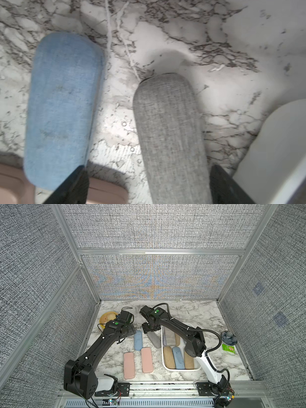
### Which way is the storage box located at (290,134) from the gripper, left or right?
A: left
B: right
B

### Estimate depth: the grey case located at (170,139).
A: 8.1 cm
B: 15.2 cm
B

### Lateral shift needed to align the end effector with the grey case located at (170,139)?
1.8 cm right

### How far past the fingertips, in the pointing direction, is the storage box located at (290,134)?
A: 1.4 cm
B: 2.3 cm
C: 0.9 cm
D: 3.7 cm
D

